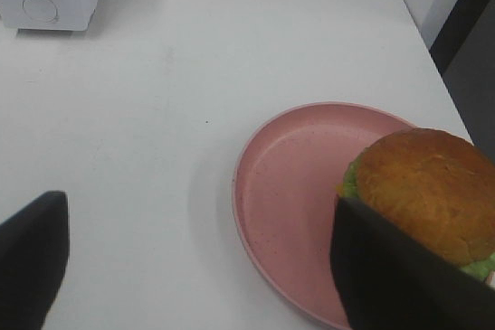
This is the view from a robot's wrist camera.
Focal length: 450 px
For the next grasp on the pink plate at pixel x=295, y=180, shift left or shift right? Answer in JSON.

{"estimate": "right"}

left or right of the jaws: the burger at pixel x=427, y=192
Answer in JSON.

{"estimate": "right"}

